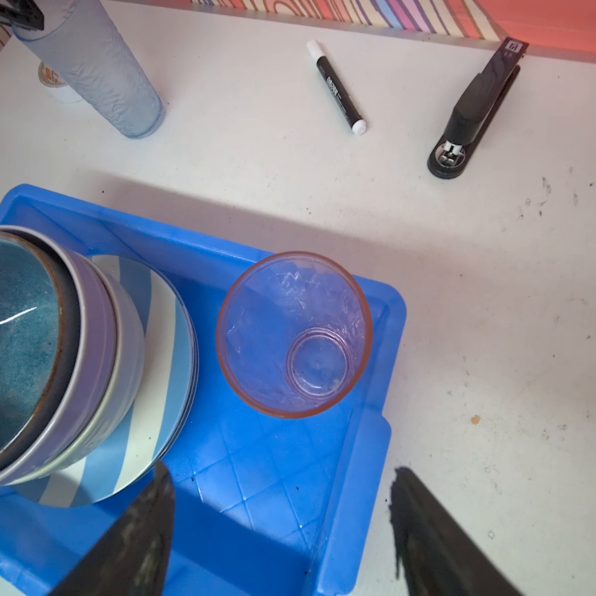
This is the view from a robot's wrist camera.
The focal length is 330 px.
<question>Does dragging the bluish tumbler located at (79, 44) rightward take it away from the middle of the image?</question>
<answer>no</answer>
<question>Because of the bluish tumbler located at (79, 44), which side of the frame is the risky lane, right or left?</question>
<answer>left</answer>
